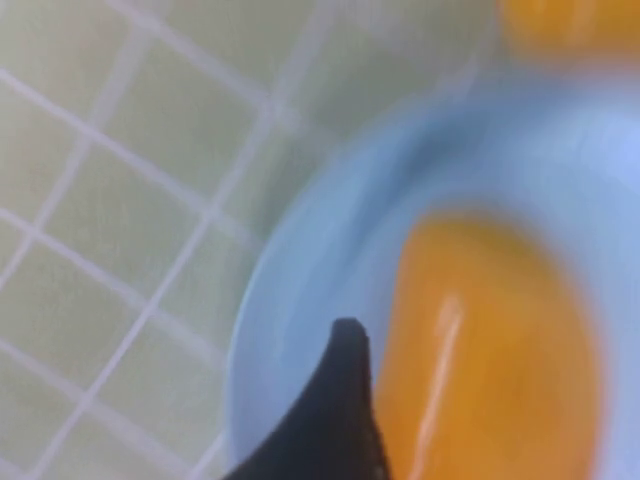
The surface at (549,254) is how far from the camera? 7.8 in
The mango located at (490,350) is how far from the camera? 8.0 in
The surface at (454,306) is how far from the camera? 7.9 in
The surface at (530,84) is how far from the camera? 7.6 in
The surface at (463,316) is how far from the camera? 7.9 in
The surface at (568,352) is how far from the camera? 7.9 in
